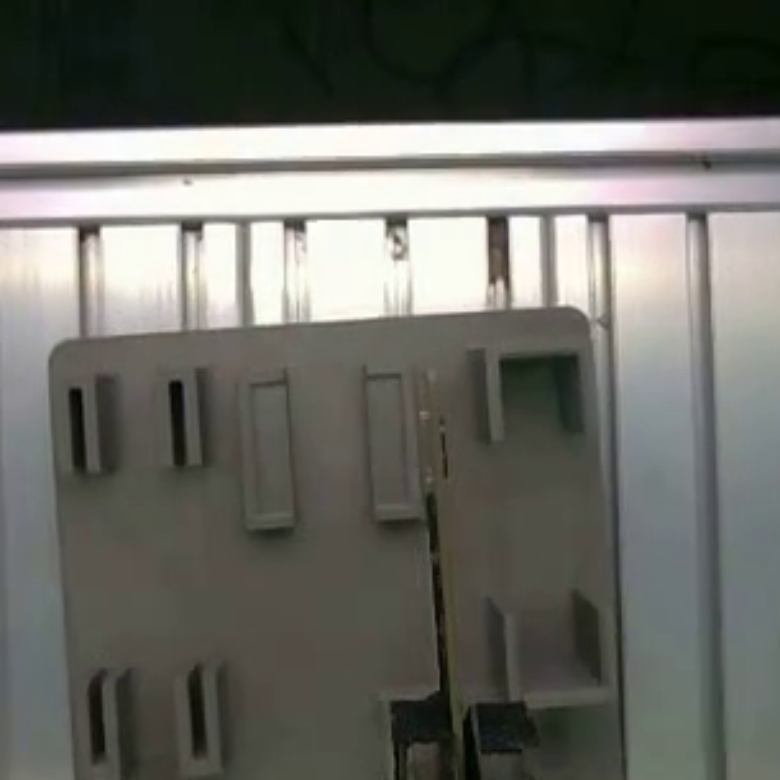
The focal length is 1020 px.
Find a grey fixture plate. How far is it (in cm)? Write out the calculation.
Position in the image: (249, 592)
Edge pixels: (66, 604), (614, 566)
Apparent span = √((614 − 66)² + (604 − 566)²) = 549 px
Real span ≈ 21.0 cm
Distance from the camera = focal length × real span ÷ apparent span = 1020 × 21.0 ÷ 549 = 39.0 cm
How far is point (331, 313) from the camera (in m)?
0.395
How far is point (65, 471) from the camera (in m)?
0.382
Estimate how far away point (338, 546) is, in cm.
38.6
